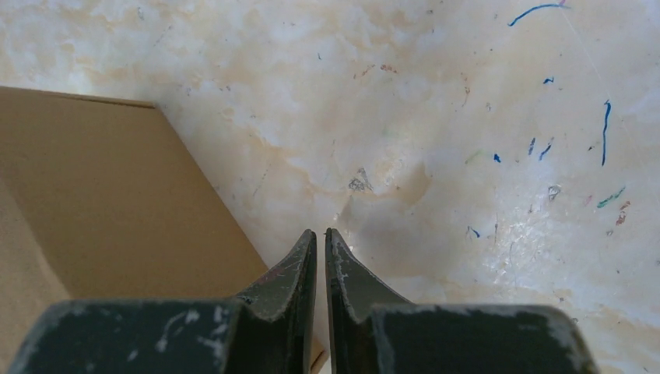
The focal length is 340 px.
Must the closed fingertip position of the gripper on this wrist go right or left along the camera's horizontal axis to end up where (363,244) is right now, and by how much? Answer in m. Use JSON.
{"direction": "right", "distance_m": 0.021}

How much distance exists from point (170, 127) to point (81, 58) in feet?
0.293

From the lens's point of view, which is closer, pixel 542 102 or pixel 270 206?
pixel 542 102

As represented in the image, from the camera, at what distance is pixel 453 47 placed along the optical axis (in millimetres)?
144

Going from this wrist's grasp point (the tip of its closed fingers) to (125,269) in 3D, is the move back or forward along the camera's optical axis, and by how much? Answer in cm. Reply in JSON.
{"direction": "back", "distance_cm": 2.2}

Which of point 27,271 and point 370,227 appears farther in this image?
point 370,227

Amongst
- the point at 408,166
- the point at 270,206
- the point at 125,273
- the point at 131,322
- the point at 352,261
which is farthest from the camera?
the point at 270,206

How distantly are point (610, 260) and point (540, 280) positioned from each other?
0.027m

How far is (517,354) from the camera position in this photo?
3.1 centimetres

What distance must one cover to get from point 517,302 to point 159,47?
0.770 feet

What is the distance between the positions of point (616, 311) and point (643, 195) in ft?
0.157

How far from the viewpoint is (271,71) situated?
17.5cm

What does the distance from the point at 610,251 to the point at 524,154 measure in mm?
51

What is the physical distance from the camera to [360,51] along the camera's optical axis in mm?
158

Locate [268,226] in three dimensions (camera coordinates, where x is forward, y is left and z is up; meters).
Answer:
(0.188, 0.034, -0.021)

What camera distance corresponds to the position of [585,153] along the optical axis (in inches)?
5.22

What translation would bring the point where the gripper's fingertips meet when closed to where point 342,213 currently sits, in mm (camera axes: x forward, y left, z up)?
(23, -10, 8)

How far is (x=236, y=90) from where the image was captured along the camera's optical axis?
0.184 meters

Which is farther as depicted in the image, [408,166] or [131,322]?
[408,166]

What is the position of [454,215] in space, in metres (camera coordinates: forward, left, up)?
(0.153, -0.056, -0.012)

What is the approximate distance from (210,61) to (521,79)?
0.513ft

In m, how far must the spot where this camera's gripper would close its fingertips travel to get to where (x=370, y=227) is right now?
0.030

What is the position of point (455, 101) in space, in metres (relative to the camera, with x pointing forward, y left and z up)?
(0.147, -0.055, 0.038)

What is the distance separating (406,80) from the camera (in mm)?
153

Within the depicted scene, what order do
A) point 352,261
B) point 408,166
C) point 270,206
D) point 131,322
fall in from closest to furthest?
point 131,322 < point 352,261 < point 408,166 < point 270,206

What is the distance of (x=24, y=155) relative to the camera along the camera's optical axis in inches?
4.86

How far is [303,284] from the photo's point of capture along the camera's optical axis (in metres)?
0.086
